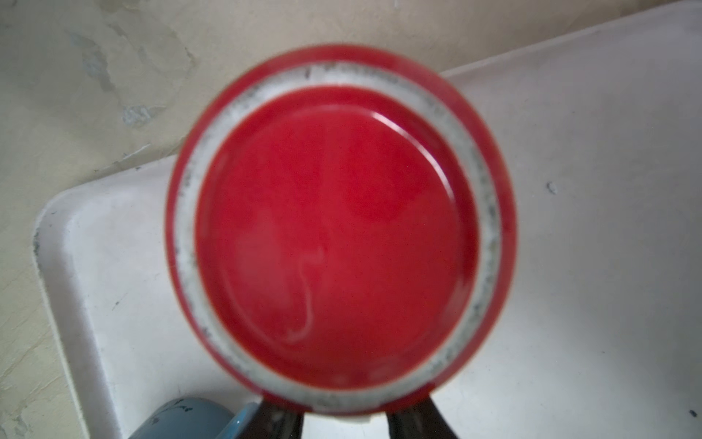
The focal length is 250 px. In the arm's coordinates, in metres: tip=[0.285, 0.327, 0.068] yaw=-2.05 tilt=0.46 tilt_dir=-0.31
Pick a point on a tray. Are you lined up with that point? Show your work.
Tray: at (586, 364)
Where the gripper would land: (351, 309)
Gap right in the picture ≈ 0.128 m
Gap up in the picture ≈ -0.026 m
Picture right, in the arm's axes = (cos(yaw), sin(yaw)) = (cos(-2.05), sin(-2.05)) = (-0.461, -0.887)
Picture up, in the arm's axes = (-sin(yaw), cos(yaw)) = (0.887, -0.461)
Move = gap right × picture right + gap up × picture up = 0.128 × (-0.461, -0.887) + (-0.026) × (0.887, -0.461) = (-0.082, -0.102) m
Goal = tip + move = (0.285, 0.327) + (-0.082, -0.102) = (0.203, 0.225) m
Distance to move = √((-0.082)² + (-0.102)²) = 0.131 m
Lined up (within 0.02 m)? 0.131 ≥ 0.02, so no
